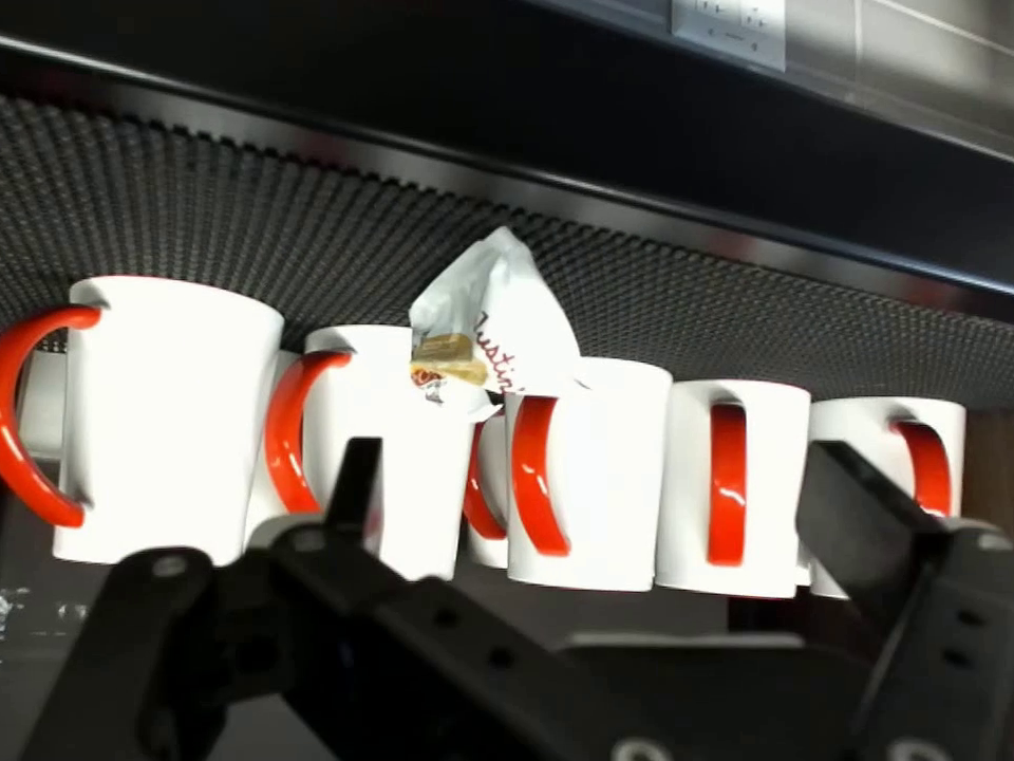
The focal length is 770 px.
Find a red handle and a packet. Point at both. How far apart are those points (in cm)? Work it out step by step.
Red handle: at (314, 363), depth ~ 32.4 cm
Packet: at (492, 334), depth ~ 23.8 cm
Difference in the image plane ~ 7.0 cm
Depth difference = 32.4 - 23.8 = 8.6 cm
Total distance = sqrt(difference in the image plane**2 + depth difference**2) = sqrt(7.0**2 + 8.6**2) = 11.1 cm
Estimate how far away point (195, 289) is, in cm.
30.0
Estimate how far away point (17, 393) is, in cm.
41.7
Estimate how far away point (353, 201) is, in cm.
21.0
